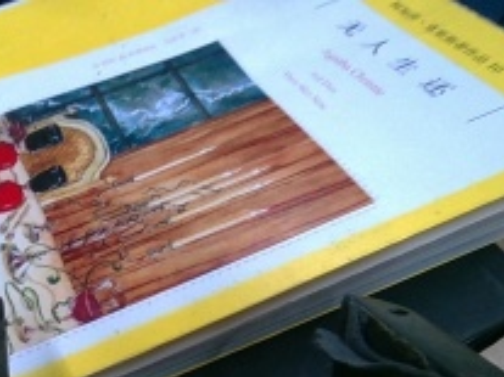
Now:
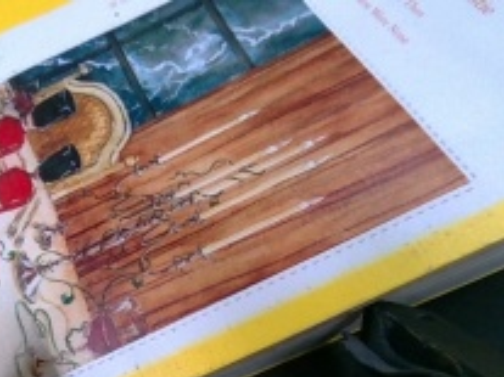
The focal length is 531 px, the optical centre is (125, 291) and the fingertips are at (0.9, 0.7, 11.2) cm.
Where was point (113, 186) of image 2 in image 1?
[95, 196]
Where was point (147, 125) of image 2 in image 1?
[124, 153]
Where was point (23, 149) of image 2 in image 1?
[15, 167]
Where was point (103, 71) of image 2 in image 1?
[87, 112]
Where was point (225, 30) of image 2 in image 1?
[187, 90]
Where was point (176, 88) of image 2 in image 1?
[148, 128]
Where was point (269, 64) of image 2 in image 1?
[223, 116]
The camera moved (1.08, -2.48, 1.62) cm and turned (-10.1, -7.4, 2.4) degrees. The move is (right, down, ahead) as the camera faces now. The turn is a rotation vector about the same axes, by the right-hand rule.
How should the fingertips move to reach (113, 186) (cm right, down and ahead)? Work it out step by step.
Same point in image 1: (95, 196)
Lens distortion: small
Without the rotation = (95, 196) rotated by (10.1, 7.4, -2.4) degrees = (158, 95)
Disparity in y = 95 - 186 = -91 px
Pixels from centre = 95 - 291 = -196 px
Depth = (focal length * move down - pixels from centre * move ahead) / disparity = (531 * (-2.48) - (-196) * 1.62) / (-91) = (-1316.88 - (-317.52)) / (-91) = -999.36 / (-91) = 11.0 cm
Right of the camera = (x - centre x) * depth / focal length = (113 - 125) * 11.0 / 531 = -0.2 cm
Down from the camera = (y - centre y) * depth / focal length = (186 - 291) * 11.0 / 531 = -2.2 cm
Offset = (right, down, depth) - fingertips = (-0.2, -2.2, 11.0) - (0.9, 0.7, 11.2) = (-1.1, -2.9, -0.2) cm
Would the fingertips close on that exact spot? no
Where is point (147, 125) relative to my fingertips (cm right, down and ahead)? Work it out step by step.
Same point in image 1: (124, 153)
Lens distortion: small
Without the rotation = (124, 153) rotated by (10.1, 7.4, -2.4) degrees = (187, 44)
Disparity in y = 44 - 125 = -81 px
Pixels from centre = 44 - 291 = -247 px
Depth = (focal length * move down - pixels from centre * move ahead) / disparity = (531 * (-2.48) - (-247) * 1.62) / (-81) = (-1316.88 - (-400.14)) / (-81) = -916.74 / (-81) = 11.3 cm
Right of the camera = (x - centre x) * depth / focal length = (147 - 125) * 11.3 / 531 = 0.5 cm
Down from the camera = (y - centre y) * depth / focal length = (125 - 291) * 11.3 / 531 = -3.5 cm
Offset = (right, down, depth) - fingertips = (0.5, -3.5, 11.3) - (0.9, 0.7, 11.2) = (-0.4, -4.2, 0.1) cm
Would the fingertips close on that exact spot? no
